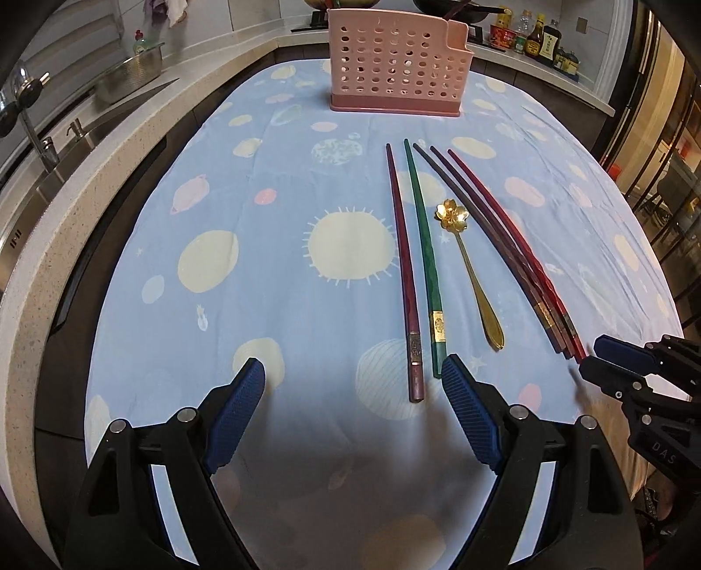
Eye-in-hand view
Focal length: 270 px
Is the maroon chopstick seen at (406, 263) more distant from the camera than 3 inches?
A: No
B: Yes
B
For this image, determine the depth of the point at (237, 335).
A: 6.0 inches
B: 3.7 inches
A
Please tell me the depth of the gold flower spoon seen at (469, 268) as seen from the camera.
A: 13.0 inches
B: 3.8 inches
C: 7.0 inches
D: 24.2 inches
C
